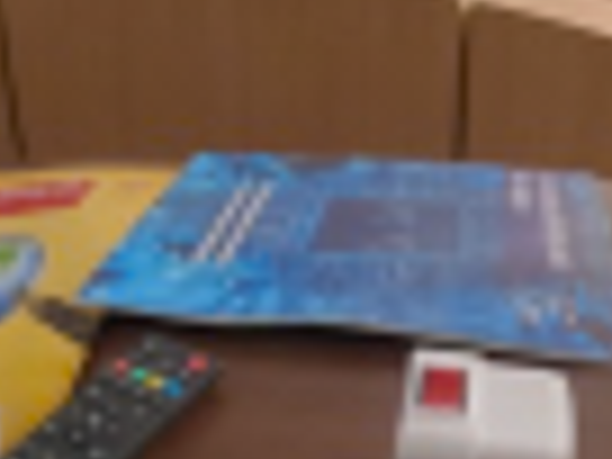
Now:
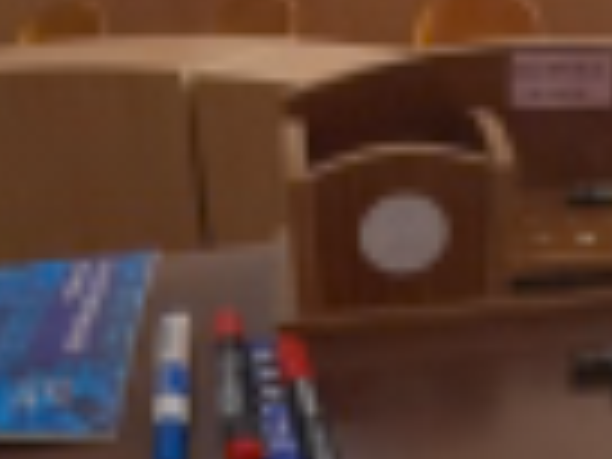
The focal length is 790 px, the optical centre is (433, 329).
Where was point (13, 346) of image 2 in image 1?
[483, 250]
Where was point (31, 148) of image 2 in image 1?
[279, 49]
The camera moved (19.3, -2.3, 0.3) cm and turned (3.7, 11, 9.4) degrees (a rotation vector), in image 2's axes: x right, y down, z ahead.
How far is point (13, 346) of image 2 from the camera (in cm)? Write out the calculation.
In image 1: (483, 250)
Lens distortion: too large to triangulate
Depth ≈ 43.4 cm
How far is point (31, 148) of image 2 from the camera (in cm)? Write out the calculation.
In image 1: (279, 49)
Lens distortion: too large to triangulate
Depth ≈ 182.9 cm
